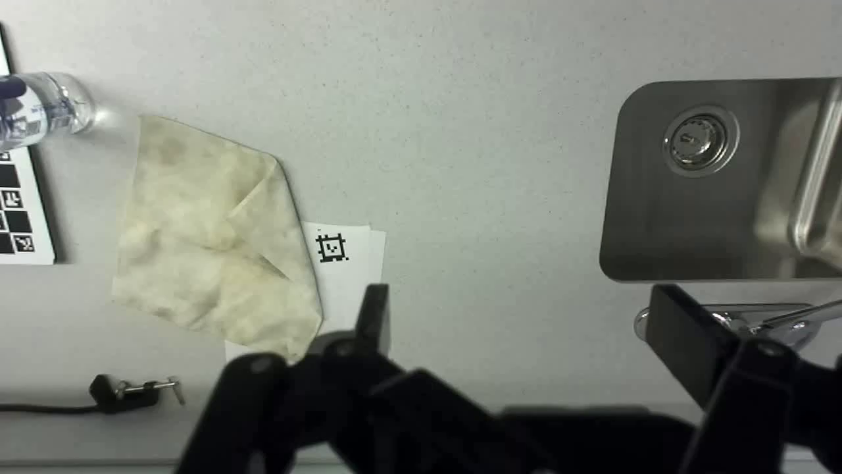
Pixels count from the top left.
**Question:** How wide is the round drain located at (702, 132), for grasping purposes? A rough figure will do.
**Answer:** About 118 mm.

